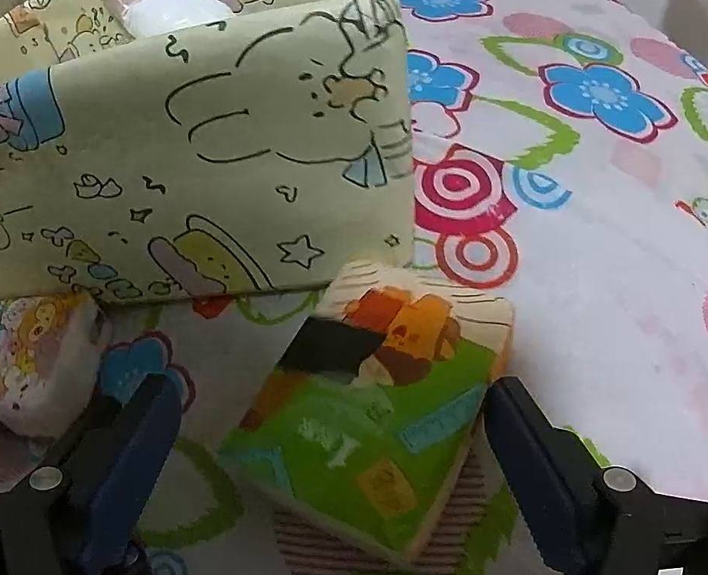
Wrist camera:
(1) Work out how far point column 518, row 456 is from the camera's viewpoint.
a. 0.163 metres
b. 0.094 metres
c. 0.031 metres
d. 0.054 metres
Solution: b. 0.094 metres
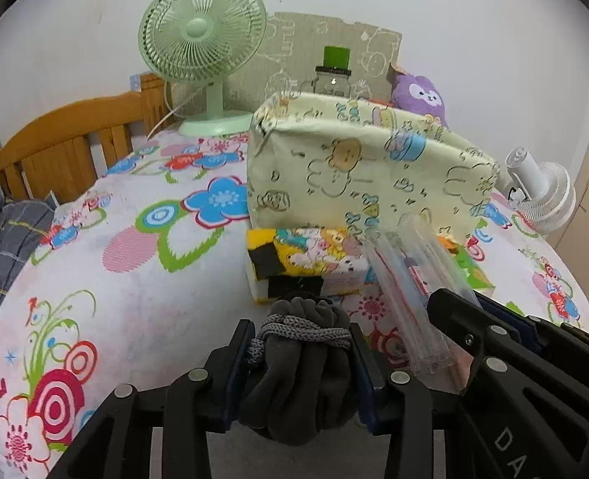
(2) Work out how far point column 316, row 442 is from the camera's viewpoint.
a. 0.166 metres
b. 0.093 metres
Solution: b. 0.093 metres
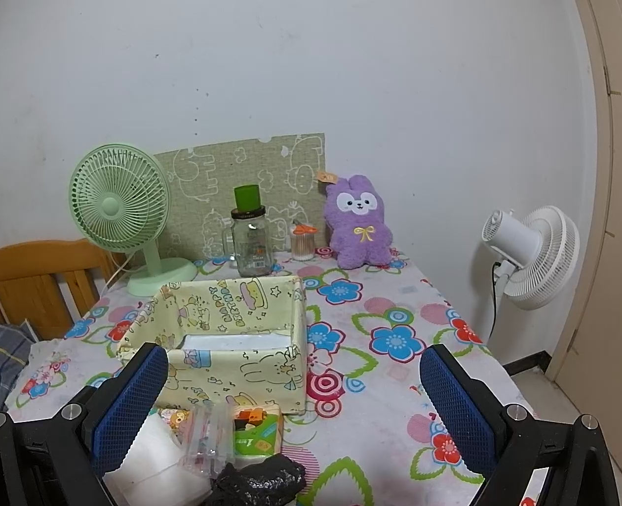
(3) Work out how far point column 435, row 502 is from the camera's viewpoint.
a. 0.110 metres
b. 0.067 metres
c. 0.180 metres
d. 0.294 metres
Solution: c. 0.180 metres
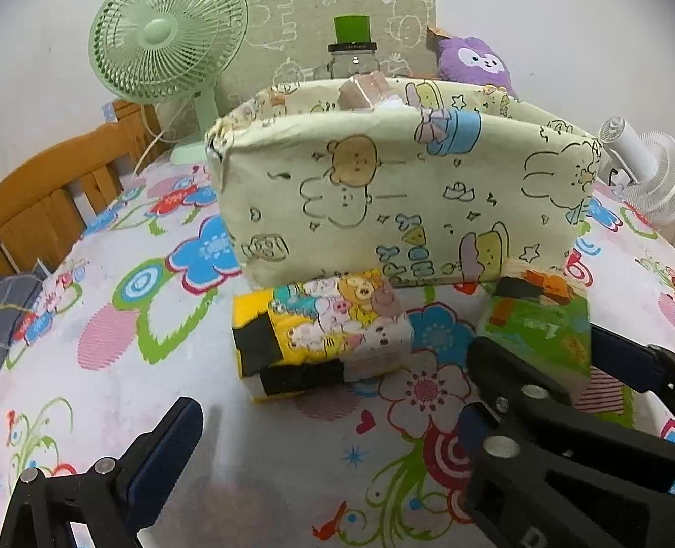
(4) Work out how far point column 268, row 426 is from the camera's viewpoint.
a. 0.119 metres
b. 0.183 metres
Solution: a. 0.119 metres
